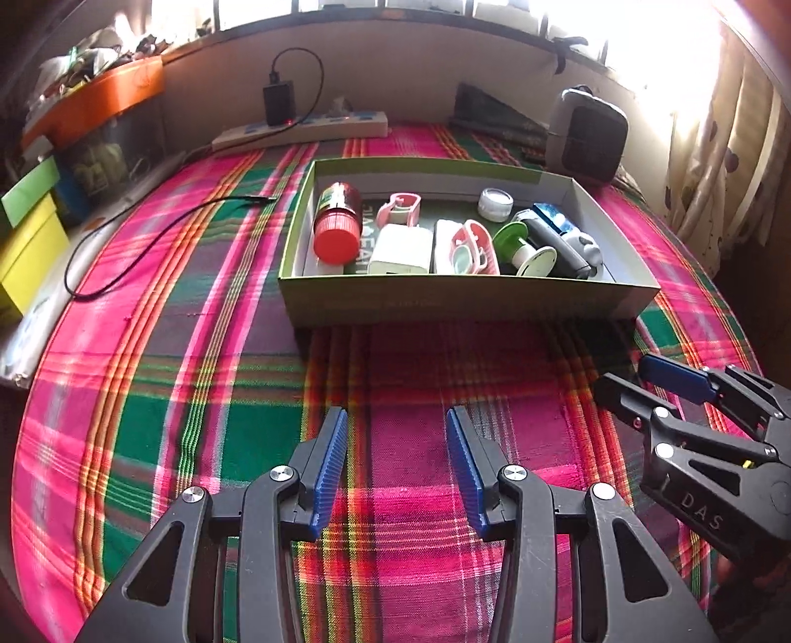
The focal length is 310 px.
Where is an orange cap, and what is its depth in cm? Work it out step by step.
Position in the image: (336, 235)
Endpoints: (314, 235), (360, 240)
Span in the image = √((360 − 314)² + (240 − 235)²) = 46 px
True span ≈ 2.6 cm
Distance from the camera = focal length × true span ÷ span in the image = 310 × 2.6 ÷ 46 = 17.5 cm
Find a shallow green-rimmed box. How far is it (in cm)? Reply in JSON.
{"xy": [325, 300], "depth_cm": 13.8}
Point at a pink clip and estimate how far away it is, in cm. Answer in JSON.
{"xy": [402, 210], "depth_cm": 18.6}
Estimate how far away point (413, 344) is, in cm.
15.3
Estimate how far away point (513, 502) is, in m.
0.07
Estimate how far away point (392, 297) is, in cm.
14.0
